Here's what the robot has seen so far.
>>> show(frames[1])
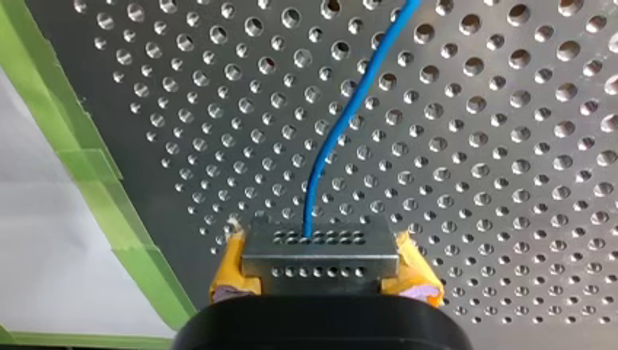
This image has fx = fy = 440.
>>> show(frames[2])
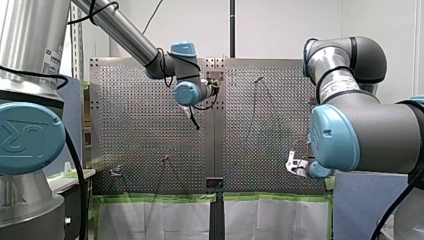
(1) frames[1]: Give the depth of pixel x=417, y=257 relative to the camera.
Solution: 12.1 centimeters
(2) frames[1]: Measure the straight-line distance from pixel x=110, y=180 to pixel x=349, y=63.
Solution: 19.2 centimeters
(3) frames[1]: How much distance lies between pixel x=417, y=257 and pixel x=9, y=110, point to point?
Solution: 29.5 centimeters
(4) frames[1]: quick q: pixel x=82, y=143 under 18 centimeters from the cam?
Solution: No
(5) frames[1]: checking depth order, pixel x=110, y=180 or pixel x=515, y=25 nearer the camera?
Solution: Pixel x=515, y=25
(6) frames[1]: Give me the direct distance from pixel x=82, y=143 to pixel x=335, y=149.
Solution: 17.2 centimeters
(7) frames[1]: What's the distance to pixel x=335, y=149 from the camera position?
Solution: 25.4 centimeters
